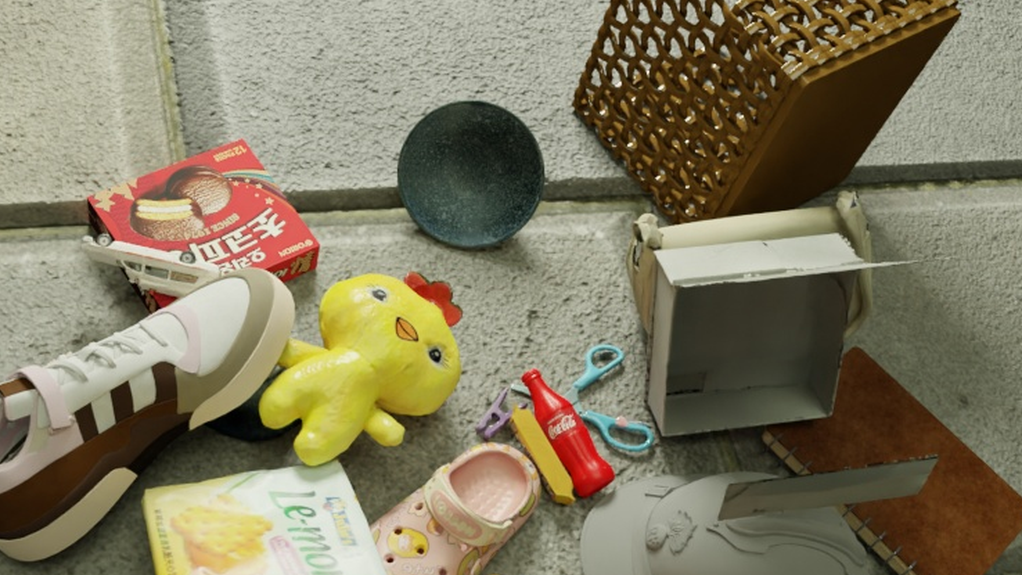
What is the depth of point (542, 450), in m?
1.073
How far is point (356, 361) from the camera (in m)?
0.999
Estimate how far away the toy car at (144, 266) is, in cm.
104.6
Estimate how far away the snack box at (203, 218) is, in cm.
111.8
